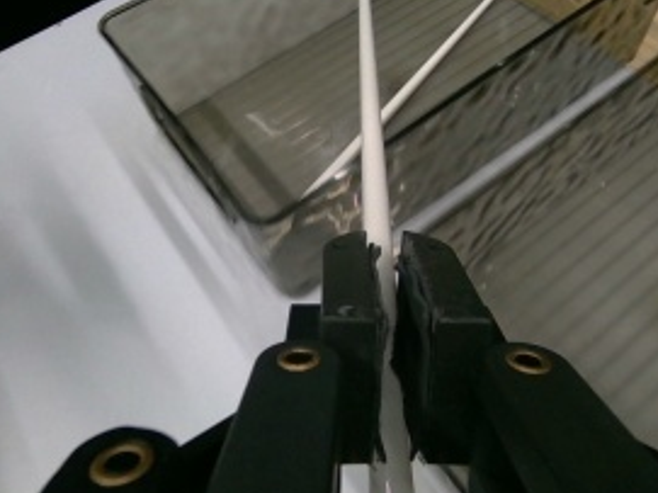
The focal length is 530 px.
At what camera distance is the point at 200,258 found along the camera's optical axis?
278 millimetres

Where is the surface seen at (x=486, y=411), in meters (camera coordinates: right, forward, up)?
(0.020, 0.067, -0.021)

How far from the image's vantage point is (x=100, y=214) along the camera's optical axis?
0.300 meters

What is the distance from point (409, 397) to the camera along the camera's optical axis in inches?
3.23

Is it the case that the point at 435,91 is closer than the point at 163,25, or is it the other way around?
the point at 163,25

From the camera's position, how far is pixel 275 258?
0.219 metres

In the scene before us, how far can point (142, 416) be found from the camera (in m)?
0.242

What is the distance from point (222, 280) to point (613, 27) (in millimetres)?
234

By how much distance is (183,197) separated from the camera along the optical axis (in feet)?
0.980

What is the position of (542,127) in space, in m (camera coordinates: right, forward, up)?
(0.120, 0.294, 0.067)

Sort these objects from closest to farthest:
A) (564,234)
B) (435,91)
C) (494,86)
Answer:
(494,86) < (564,234) < (435,91)

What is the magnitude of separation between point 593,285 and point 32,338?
0.276 m

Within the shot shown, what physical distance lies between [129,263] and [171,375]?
0.068 metres

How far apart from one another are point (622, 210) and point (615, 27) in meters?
0.092

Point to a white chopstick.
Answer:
(370, 115)

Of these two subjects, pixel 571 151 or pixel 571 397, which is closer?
pixel 571 397

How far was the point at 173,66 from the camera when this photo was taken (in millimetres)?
303

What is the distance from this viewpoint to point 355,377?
0.240 feet
